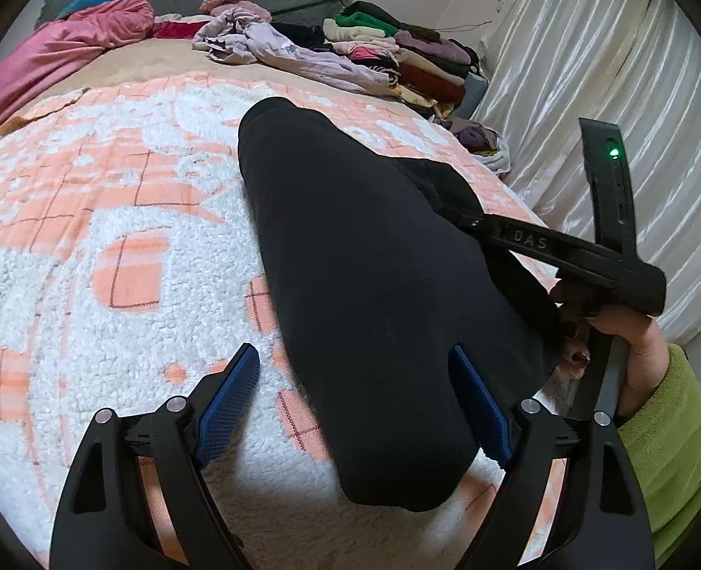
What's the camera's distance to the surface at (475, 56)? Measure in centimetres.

It's about 135.3cm away.

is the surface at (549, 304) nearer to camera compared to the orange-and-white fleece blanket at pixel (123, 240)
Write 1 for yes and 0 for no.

0

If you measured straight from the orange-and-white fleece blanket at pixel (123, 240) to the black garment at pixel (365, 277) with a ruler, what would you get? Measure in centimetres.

That's roughly 14.0cm.

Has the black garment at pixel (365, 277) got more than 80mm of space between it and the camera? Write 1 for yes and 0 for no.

1

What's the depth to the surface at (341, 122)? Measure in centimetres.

Looks like 37.4cm.

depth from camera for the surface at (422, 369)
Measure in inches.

Roughly 3.6in.

